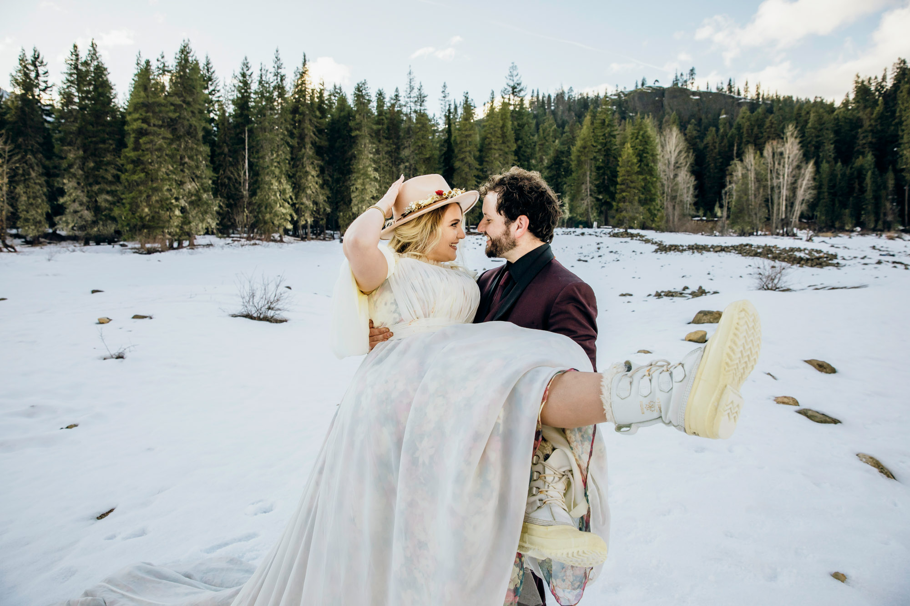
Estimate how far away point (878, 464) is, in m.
4.188
